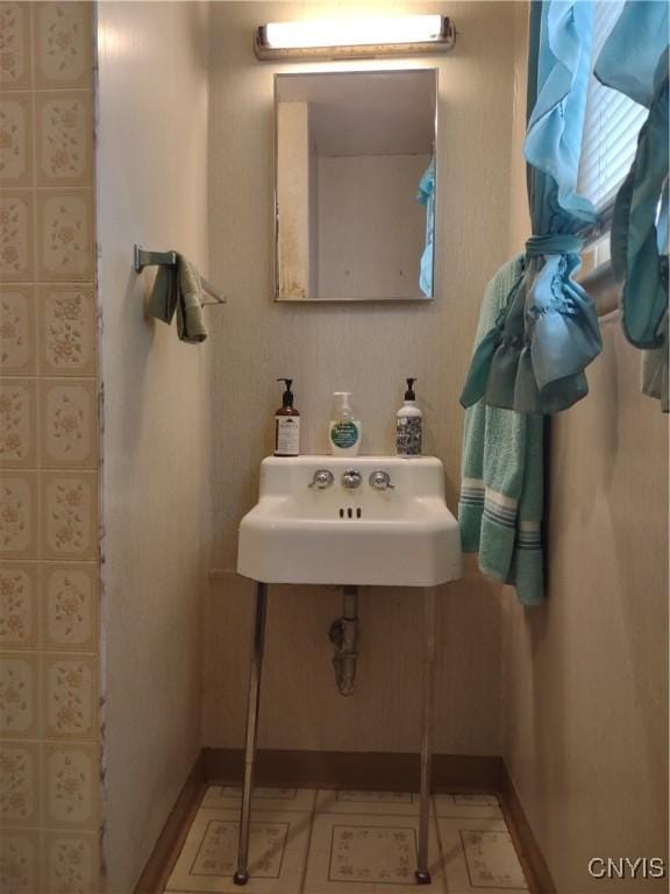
The green hand towel at 504,475 has a depth from the camera of one hundred sixty-five centimetres.
The vector from the brown labeled lotion bottle at 286,424 to the fluorescent light tube at 354,32 has a length of ninety-four centimetres.
The distance separating the green hand towel at 504,475 and the soap dispenser bottle at 408,425 is roughly thirty-eight centimetres.
From the camera's viewpoint, the farther of the spot at 40,157 and the soap dispenser bottle at 408,425 is the soap dispenser bottle at 408,425.
A straight line from the spot at 40,157 to the drain pipe under sink at 346,641 would be one hundred twenty-one centimetres long.
Along the camera's viewing axis, the drain pipe under sink is one hundred ninety-three centimetres out.
Depth comparison of the spot at 66,408 and the spot at 223,316: the farther is the spot at 223,316.
